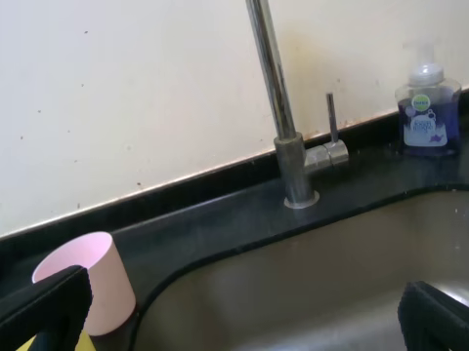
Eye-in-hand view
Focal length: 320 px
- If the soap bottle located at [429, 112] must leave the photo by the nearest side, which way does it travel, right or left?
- Right.
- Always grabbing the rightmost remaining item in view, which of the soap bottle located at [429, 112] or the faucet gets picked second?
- The faucet.
